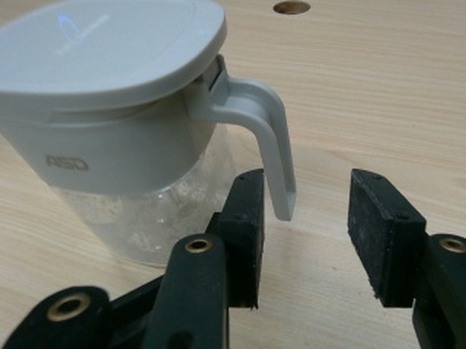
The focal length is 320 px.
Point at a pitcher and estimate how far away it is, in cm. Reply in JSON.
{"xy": [105, 131], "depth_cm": 10.0}
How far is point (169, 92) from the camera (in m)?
0.095
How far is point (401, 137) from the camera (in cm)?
23.8
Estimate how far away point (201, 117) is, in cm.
12.0
